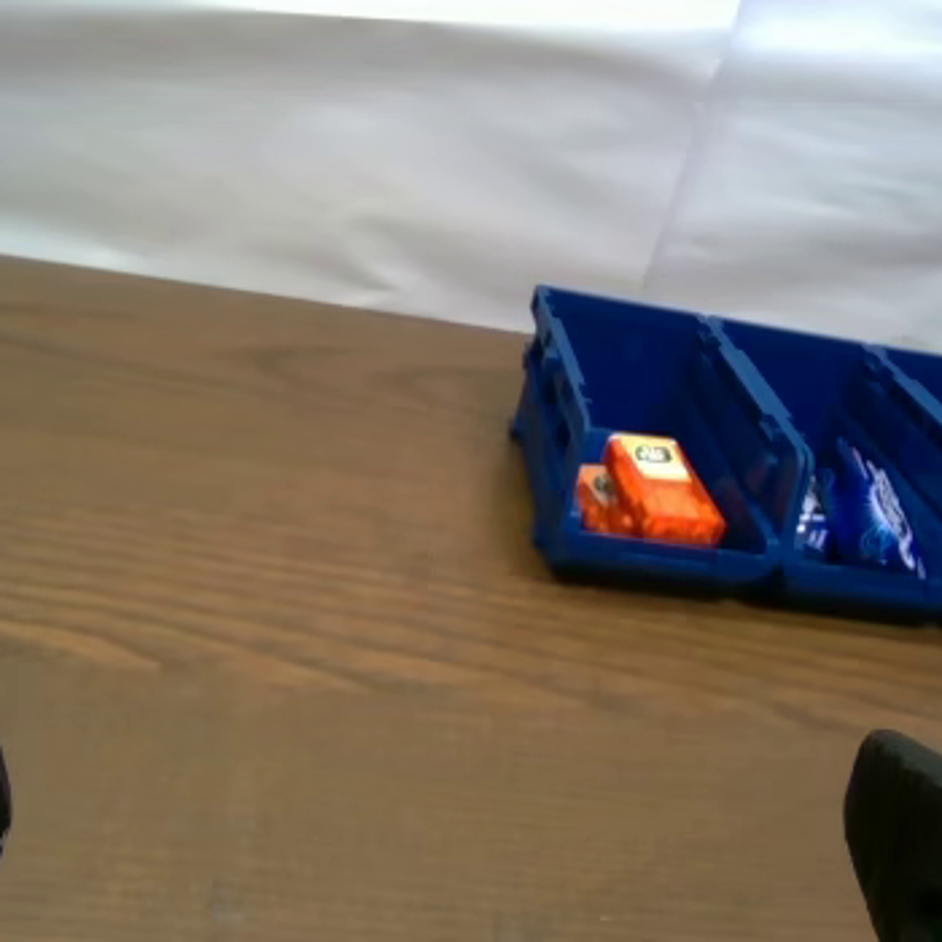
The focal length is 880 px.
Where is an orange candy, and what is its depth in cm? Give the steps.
Position in the image: (663, 499)
Edges: (624, 435), (690, 543)
Apparent size = √((690 - 624)² + (543 - 435)²) = 127 px
Actual size ≈ 6.0 cm
Depth = focal length · actual size / apparent size = 880 · 6.0 / 127 = 41.6 cm
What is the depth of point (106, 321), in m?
0.529
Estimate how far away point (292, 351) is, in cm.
54.1
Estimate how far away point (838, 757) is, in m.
0.334
